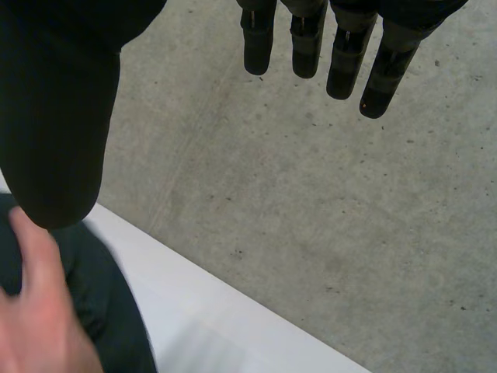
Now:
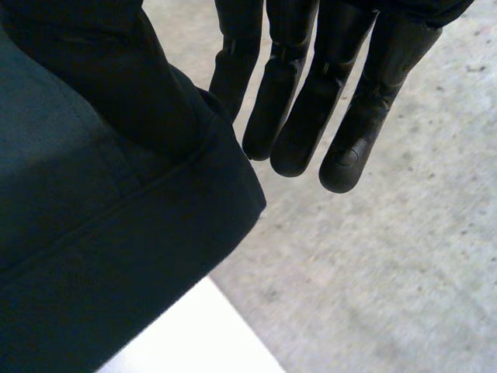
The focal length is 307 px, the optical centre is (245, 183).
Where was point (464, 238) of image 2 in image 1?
[364, 165]
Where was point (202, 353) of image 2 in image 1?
[197, 312]
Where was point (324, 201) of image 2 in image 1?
[257, 168]
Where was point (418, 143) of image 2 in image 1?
[314, 102]
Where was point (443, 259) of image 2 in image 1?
[354, 185]
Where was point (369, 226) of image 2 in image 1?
[296, 177]
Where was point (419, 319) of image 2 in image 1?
[349, 233]
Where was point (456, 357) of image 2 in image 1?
[378, 251]
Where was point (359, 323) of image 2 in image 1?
[309, 251]
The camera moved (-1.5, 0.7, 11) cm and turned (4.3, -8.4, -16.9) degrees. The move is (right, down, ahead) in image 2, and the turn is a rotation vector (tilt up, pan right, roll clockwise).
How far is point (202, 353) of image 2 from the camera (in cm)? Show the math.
Same point in image 1: (197, 312)
Lens distortion: small
With the camera's turn undone = (197, 312) rotated by (-4.3, 8.4, 16.9) degrees = (202, 323)
Parallax in y = 323 - 353 = -30 px
Pixels from centre = 323 - 183 = 140 px
Depth = (focal length * move down - pixels from centre * move ahead) / parallax = (307 * 0.7 - 140 * 11) / (-30) = (214.9 - 1540) / (-30) = -1325.1 / (-30) = 44.2 cm
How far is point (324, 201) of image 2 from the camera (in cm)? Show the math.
Same point in image 1: (257, 168)
Lens distortion: small
With the camera's turn undone = (257, 168) rotated by (-4.3, 8.4, 16.9) degrees = (303, 202)
Parallax in x = 303 - 324 = -21 px
Pixels from centre = 303 - 245 = 58 px
Depth = (focal length * move right - pixels from centre * move ahead) / parallax = (307 * (-1.5) - 58 * 11) / (-21) = (-460.5 - 638) / (-21) = -1098.5 / (-21) = 52.3 cm
